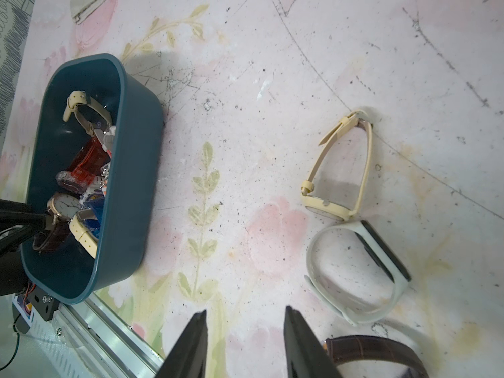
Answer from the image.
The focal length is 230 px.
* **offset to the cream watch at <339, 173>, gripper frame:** right 0.08 metres, up 0.02 metres, forward 0.11 metres
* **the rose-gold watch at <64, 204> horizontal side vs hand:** left
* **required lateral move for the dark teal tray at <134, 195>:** left
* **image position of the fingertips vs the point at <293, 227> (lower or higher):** lower
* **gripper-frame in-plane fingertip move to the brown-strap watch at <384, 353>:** right 0.09 metres, down 0.06 metres
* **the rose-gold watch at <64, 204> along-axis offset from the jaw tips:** 0.18 metres
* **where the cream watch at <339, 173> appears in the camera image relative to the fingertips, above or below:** above
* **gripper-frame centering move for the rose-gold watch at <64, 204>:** left 0.23 metres, down 0.05 metres
